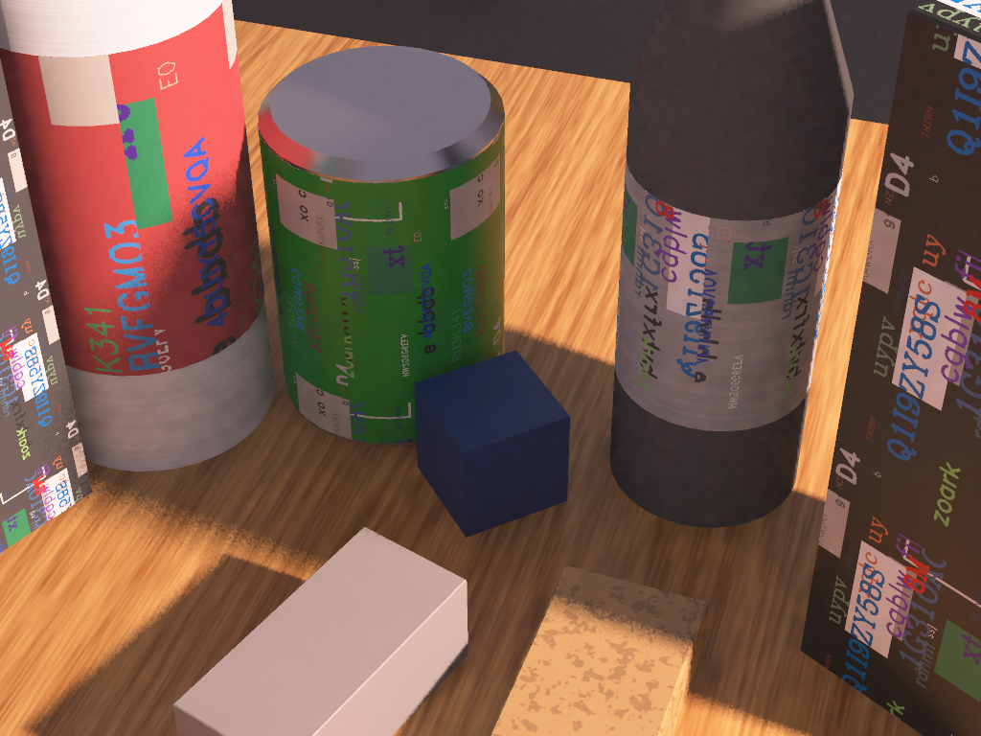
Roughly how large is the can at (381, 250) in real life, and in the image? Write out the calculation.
Real size ≈ 12.6 cm
Endpoints: (381, 46), (381, 446)
Apparent size = 446 - 46 = 400 px
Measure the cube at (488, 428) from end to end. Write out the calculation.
Real size ≈ 4.9 cm
Endpoints: (466, 366), (520, 516)
Apparent size = sqrt((520 - 466)^2 + (516 - 366)^2) = 159 px
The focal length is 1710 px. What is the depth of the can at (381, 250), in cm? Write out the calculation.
Depth = focal length * real size / apparent size = 1710 * 12.6 / 400 = 53.9 cm
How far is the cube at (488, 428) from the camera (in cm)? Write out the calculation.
Depth = focal length * real size / apparent size = 1710 * 4.9 / 159 = 52.7 cm
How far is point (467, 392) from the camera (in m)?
0.52
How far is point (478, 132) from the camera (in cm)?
49.9
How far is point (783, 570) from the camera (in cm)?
51.4
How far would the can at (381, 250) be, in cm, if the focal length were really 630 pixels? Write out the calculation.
Depth = focal length * real size / apparent size = 630 * 12.6 / 400 = 19.8 cm
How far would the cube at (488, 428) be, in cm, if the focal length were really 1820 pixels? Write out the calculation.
Depth = focal length * real size / apparent size = 1820 * 4.9 / 159 = 56.1 cm
